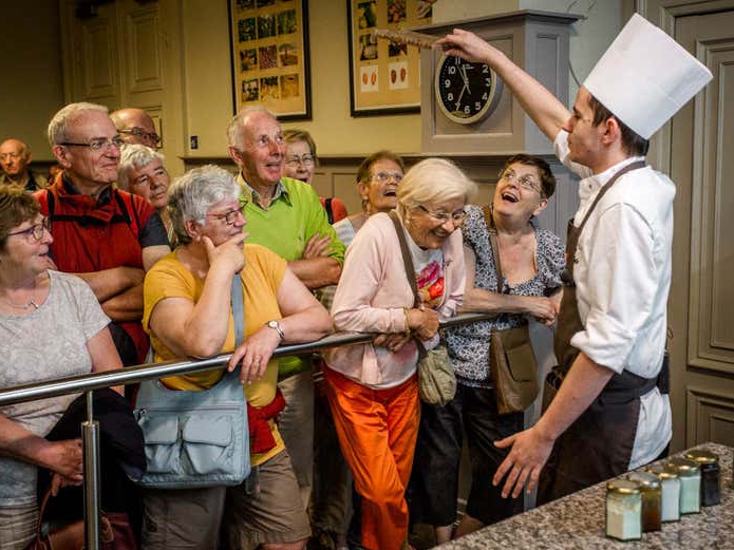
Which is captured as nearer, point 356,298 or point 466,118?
point 356,298

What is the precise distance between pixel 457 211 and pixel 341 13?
10.4 ft

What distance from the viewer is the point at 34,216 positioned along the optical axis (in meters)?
2.39

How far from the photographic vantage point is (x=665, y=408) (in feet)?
6.72

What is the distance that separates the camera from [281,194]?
327 cm

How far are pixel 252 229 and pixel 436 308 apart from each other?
742 mm

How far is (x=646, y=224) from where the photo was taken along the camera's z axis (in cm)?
182

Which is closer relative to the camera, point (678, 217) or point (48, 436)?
point (48, 436)

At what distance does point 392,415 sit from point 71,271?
1.08m

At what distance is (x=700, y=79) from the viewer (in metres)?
1.98

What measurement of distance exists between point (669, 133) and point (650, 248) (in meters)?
1.88

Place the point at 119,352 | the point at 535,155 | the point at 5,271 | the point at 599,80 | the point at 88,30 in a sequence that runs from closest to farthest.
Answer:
the point at 599,80 < the point at 5,271 < the point at 119,352 < the point at 535,155 < the point at 88,30

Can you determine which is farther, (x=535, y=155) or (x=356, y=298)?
(x=535, y=155)

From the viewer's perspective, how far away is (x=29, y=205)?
240 cm

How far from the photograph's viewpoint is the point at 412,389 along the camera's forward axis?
2.83 m

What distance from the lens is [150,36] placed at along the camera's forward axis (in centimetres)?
723

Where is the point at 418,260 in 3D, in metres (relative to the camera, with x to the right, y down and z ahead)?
(0.16, -0.04, 2.73)

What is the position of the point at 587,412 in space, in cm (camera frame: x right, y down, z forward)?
(49, 30, 199)

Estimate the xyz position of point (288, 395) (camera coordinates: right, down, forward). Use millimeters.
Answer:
(-260, 400, 3021)

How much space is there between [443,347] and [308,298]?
545 millimetres

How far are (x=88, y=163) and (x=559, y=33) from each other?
1.84 m

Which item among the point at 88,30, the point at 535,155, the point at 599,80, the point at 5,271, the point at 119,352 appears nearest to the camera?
the point at 599,80

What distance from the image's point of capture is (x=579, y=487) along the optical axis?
203 centimetres
